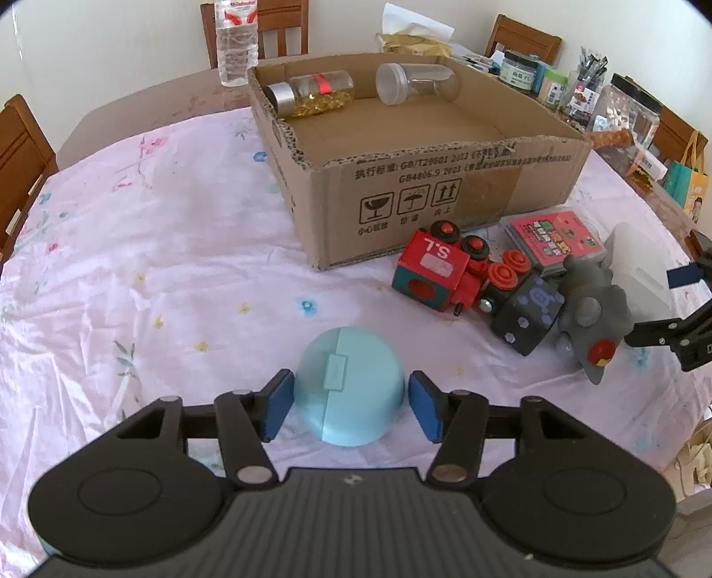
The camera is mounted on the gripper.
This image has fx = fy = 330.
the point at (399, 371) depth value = 142 mm
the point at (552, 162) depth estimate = 203 mm
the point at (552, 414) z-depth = 80 mm
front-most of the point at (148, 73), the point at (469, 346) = the point at (469, 346)
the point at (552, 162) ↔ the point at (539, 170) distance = 16 mm
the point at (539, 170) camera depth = 204 mm
